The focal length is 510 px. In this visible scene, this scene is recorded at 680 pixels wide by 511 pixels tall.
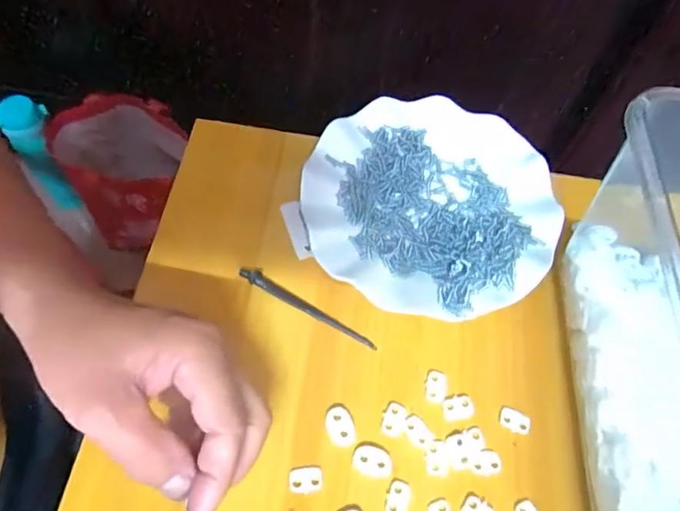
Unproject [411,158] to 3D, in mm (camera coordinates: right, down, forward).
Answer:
(56, -75, 400)

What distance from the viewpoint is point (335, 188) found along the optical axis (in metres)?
0.38

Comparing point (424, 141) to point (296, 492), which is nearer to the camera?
point (296, 492)

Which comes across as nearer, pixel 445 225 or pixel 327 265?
pixel 327 265

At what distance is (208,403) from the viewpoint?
238 mm

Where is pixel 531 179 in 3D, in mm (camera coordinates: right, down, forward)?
(146, -58, 389)

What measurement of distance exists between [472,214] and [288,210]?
138 millimetres

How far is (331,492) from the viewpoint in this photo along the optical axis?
0.963 feet

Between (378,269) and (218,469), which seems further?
(378,269)

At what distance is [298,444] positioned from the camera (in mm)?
305

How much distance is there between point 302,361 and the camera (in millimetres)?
328

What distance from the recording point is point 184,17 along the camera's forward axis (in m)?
0.69

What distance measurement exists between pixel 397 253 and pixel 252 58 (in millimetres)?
492

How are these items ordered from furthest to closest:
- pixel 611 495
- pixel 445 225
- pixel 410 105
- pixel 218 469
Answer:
pixel 410 105 > pixel 445 225 > pixel 611 495 > pixel 218 469

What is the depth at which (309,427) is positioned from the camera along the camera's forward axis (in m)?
0.31

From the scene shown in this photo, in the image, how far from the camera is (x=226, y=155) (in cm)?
40.3

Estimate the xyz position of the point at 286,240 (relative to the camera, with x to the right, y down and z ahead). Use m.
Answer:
(-0.039, -0.011, 0.374)

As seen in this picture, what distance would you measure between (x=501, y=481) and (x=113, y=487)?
0.22m

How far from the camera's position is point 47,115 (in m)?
0.77

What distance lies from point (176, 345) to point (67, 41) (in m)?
0.65

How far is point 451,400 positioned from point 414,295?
0.07m

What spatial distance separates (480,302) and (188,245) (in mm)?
206

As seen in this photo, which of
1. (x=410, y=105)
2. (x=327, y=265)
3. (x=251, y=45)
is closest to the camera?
(x=327, y=265)
